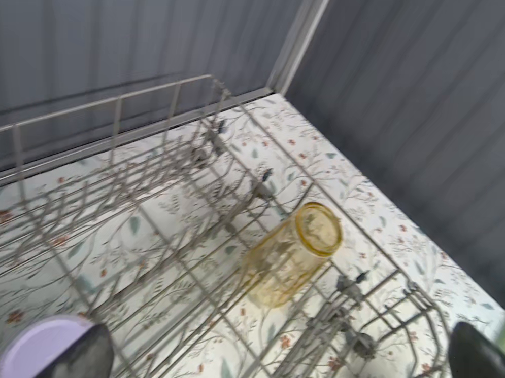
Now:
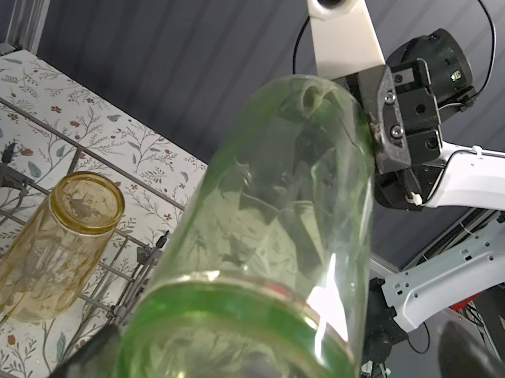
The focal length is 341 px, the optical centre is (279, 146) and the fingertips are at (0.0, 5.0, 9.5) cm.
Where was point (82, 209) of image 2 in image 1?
[309, 232]
